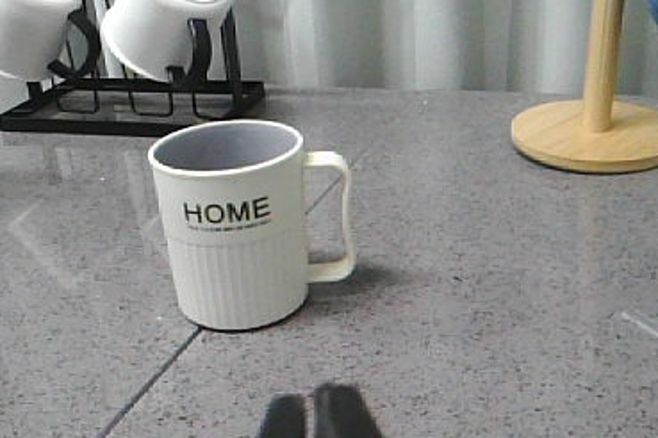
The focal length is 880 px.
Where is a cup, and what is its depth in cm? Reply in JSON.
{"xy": [229, 177], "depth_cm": 43.6}
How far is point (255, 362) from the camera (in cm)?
45.2
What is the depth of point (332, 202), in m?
0.63
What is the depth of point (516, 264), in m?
0.53
